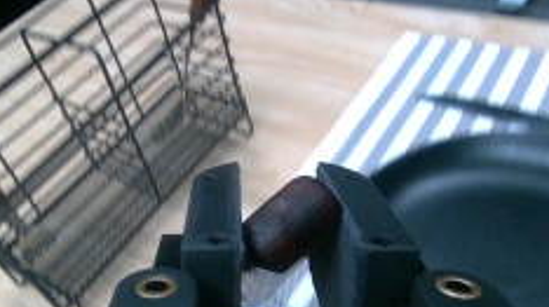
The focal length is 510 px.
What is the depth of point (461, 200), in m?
0.326
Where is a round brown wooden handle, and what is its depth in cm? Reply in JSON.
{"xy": [289, 223], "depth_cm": 9.0}
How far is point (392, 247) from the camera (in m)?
0.075
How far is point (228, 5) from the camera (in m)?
0.581
